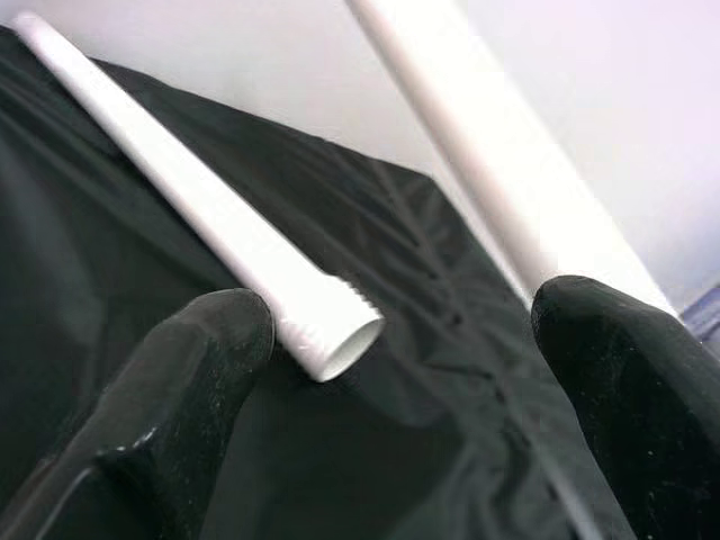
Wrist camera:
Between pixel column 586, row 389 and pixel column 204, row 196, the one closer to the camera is pixel column 586, row 389.
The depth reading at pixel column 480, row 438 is 9 inches.
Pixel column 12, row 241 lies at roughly 8 inches from the camera.
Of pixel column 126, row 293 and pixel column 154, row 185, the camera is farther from pixel column 154, row 185.
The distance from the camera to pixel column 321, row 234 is 13 inches.
